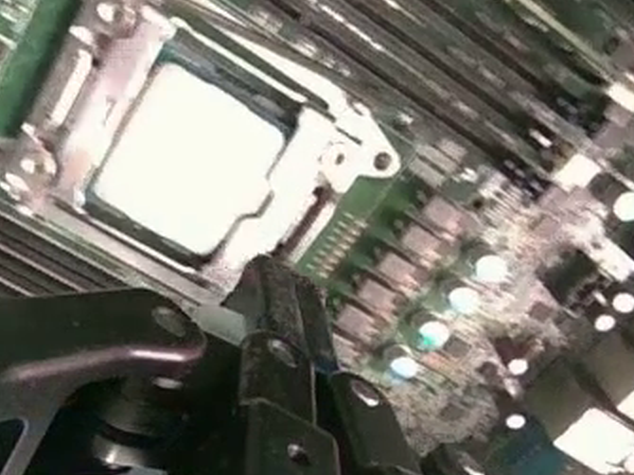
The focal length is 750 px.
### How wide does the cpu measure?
1.7 inches, roughly.

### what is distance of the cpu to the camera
Depth: 8.0 inches.

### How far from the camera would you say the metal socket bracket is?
7.8 inches from the camera.

